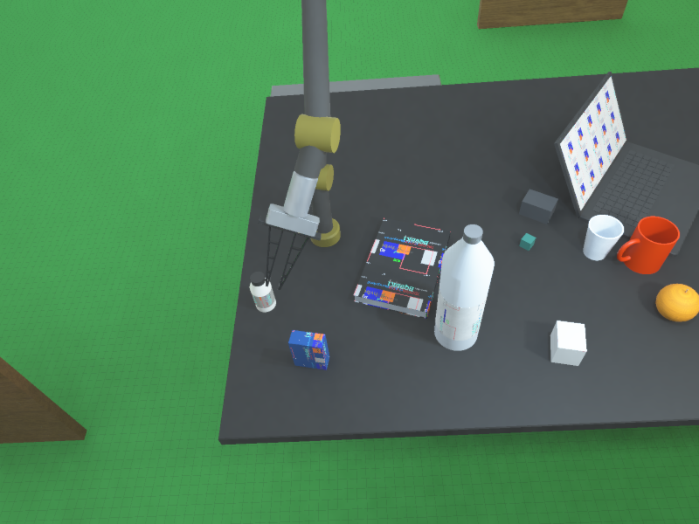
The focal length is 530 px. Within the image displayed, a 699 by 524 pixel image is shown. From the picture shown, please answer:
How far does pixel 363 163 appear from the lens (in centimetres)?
144.6

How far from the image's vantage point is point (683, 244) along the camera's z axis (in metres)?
1.200

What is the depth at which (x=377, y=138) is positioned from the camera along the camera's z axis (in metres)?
1.510

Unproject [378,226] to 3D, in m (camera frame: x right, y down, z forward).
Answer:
(0.072, -0.087, 1.296)

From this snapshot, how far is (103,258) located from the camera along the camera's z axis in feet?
7.721

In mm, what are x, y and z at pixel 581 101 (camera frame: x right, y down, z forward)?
(682, -471, 1556)

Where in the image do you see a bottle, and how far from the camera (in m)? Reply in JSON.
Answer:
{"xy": [463, 290], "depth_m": 0.909}

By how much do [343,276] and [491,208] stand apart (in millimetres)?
414

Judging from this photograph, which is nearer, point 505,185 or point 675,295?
point 675,295

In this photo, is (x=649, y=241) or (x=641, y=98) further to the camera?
(x=641, y=98)

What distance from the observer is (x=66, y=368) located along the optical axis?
6.601ft

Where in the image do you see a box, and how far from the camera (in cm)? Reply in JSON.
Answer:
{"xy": [309, 349], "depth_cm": 100.6}

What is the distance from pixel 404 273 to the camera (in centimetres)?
116.9

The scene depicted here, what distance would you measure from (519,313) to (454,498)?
81.0cm

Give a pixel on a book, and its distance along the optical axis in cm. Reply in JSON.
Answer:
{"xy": [403, 268], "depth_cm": 117.9}

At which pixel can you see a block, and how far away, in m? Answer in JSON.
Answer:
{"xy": [538, 206], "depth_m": 1.244}

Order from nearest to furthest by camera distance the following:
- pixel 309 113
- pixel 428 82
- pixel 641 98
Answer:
pixel 309 113 < pixel 641 98 < pixel 428 82

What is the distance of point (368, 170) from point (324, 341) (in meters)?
0.585

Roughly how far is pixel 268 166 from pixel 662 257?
98.4cm

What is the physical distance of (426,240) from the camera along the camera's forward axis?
4.021 ft

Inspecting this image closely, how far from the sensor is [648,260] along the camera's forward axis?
1.122 m
